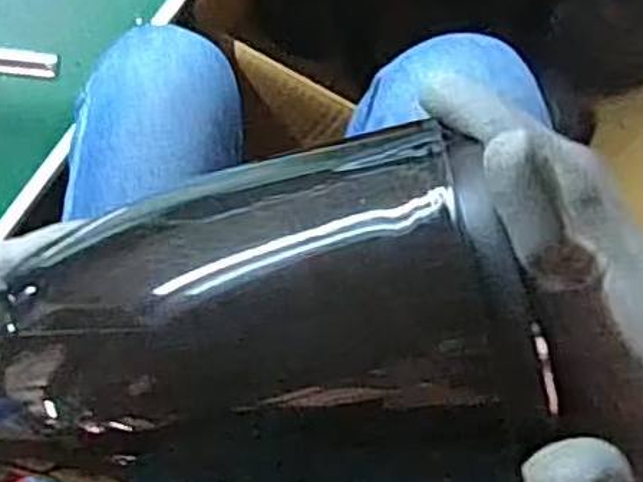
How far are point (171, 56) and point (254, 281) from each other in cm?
14.5

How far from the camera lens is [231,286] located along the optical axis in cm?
43.5

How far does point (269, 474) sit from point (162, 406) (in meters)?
0.07

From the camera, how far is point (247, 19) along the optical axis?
93.4 cm

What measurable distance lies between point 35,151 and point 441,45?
0.28 meters

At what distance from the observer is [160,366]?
16.14 inches

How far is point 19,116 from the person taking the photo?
0.55 m

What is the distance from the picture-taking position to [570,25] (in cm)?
93.6

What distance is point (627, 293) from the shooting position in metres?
0.28

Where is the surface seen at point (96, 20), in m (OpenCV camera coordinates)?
(-0.162, -0.161, 0.563)

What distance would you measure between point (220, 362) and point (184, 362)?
0.02 metres

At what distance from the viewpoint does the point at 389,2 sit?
0.96 meters

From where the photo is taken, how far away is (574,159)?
29.5cm

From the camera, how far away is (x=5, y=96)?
1.790ft

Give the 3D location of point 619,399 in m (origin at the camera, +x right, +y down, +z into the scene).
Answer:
(0.084, 0.046, 0.280)

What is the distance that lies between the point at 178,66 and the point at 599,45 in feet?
1.96

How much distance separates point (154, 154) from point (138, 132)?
0.051ft

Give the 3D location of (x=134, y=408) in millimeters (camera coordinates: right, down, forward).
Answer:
(-93, 82, 398)
